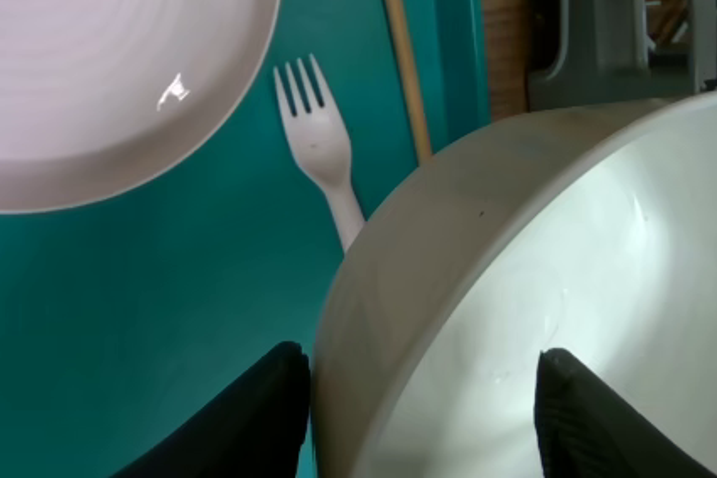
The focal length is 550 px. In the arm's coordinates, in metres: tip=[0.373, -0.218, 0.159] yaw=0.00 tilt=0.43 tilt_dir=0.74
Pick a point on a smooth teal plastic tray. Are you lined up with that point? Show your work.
Smooth teal plastic tray: at (76, 318)
Where the gripper would land: (307, 191)
Gap right in the image ≈ -0.096 m
Gap up in the image ≈ -0.049 m
Image right, in the arm's axes = (cos(yaw), sin(yaw)) = (cos(0.00), sin(0.00)) = (1.000, 0.000)
Image up, in the arm's axes = (-sin(yaw), cos(yaw)) = (0.000, 1.000)
Move = gap right × image right + gap up × image up = -0.096 × (1.000, 0.000) + (-0.049) × (0.000, 1.000) = (-0.096, -0.049) m
Target = tip + move = (0.373, -0.218) + (-0.096, -0.049) = (0.277, -0.267) m
Length of the move = √((-0.096)² + (-0.049)²) = 0.108 m
Lined up (within 0.02 m)? 0.108 ≥ 0.02, so no
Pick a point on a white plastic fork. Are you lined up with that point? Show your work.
White plastic fork: at (316, 132)
Where the gripper would land: (307, 191)
Gap right in the image ≈ 0.003 m
Gap up in the image ≈ 0.027 m
Image right, in the arm's axes = (cos(yaw), sin(yaw)) = (cos(0.00), sin(0.00)) = (1.000, 0.000)
Image up, in the arm's axes = (-sin(yaw), cos(yaw)) = (0.000, 1.000)
Move = gap right × image right + gap up × image up = 0.003 × (1.000, 0.000) + 0.027 × (0.000, 1.000) = (0.003, 0.027) m
Target = tip + move = (0.373, -0.218) + (0.003, 0.027) = (0.376, -0.191) m
Length of the move = √(0.003² + 0.027²) = 0.027 m
Lined up (within 0.02 m)? 0.027 ≥ 0.02, so no
